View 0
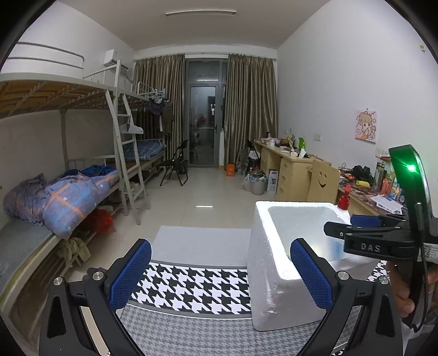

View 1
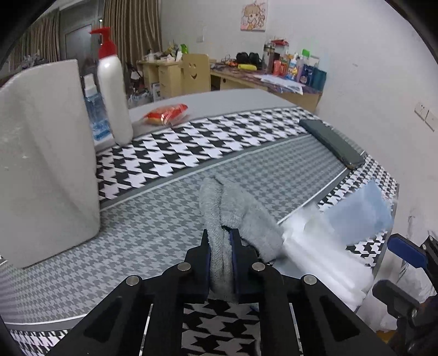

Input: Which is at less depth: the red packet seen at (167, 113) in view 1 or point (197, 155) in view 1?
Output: Point (197, 155) in view 1.
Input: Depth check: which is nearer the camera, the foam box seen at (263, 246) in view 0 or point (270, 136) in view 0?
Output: The foam box seen at (263, 246) in view 0.
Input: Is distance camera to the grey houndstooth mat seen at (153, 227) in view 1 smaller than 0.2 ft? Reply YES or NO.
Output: NO.
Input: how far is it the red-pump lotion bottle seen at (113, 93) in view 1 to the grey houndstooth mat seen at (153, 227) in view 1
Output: 0.6 ft.
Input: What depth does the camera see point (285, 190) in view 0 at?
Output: 6.4 ft.
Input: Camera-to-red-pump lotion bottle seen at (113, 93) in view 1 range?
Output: 0.6 ft.
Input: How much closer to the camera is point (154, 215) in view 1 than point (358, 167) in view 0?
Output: 3.0 ft.
